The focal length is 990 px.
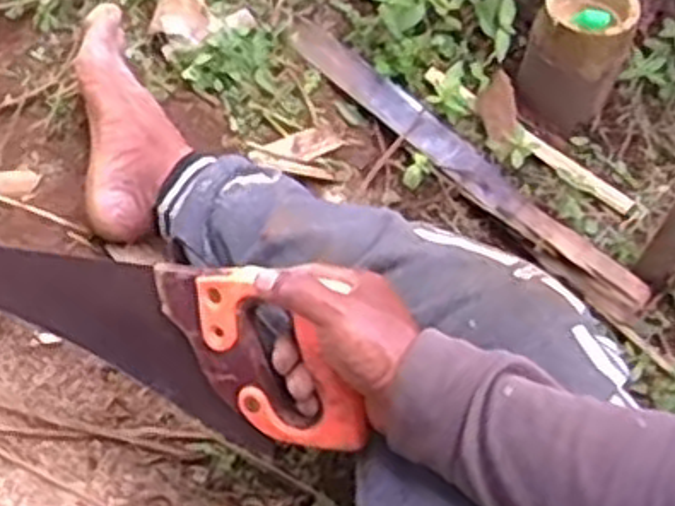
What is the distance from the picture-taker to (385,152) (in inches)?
38.63

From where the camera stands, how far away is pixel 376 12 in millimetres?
1013

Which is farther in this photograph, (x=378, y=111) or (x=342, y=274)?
(x=378, y=111)

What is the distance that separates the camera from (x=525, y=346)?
62.5 cm

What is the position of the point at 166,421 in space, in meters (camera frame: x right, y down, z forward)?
(-0.142, 0.140, 0.823)

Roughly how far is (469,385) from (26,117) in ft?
1.91

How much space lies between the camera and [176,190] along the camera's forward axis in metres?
0.85

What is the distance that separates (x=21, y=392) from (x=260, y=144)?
0.33 meters

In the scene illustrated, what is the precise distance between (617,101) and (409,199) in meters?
0.24

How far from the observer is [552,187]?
957 millimetres

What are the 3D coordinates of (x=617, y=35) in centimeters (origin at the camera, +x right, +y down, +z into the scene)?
(24.9, -19.5, 89.7)

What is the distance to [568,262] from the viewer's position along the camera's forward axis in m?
0.91

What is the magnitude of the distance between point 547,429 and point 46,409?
0.46m

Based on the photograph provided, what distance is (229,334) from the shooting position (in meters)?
0.66

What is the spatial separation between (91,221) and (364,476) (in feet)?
1.26

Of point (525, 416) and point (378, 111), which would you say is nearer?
point (525, 416)

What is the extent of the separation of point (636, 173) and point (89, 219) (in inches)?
20.72

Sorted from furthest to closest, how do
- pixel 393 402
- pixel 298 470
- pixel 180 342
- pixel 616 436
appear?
pixel 298 470 > pixel 180 342 > pixel 393 402 > pixel 616 436

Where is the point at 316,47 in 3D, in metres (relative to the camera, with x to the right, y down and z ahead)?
(-0.021, -0.213, 1.019)

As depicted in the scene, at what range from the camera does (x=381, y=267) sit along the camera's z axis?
69.4cm

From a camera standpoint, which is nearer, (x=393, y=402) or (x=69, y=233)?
(x=393, y=402)

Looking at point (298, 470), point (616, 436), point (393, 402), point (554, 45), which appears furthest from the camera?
point (554, 45)

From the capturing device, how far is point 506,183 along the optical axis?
94.0 centimetres
